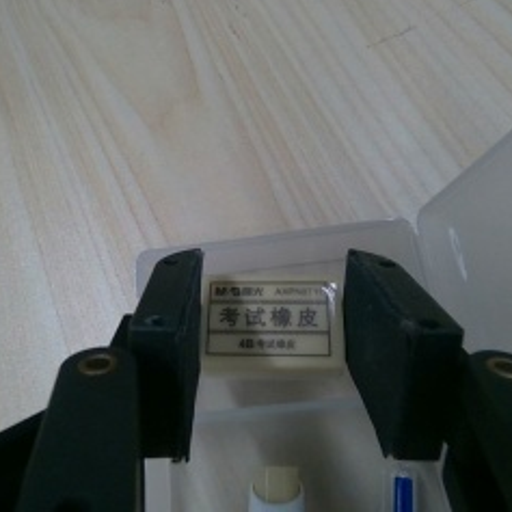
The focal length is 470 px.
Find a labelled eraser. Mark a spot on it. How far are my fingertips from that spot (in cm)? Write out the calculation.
Where the fingertips would meet: pixel (263, 280), depth: about 11.2 cm
Labelled eraser: pixel (273, 329), depth: about 9.8 cm
Forward = object depth - fingertip depth = 9.8 - 11.2 = -1.4 cm
Right of the fingertips: about 0.1 cm
Down from the fingertips: about 1.0 cm
Total distance = sqrt(forward^2 + right^2 + down^2) = sqrt((-1.4)^2 + 0.1^2 + 1.0^2) = 1.7 cm
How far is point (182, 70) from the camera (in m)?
0.172
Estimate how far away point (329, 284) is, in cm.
10.1
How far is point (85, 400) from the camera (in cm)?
6.0
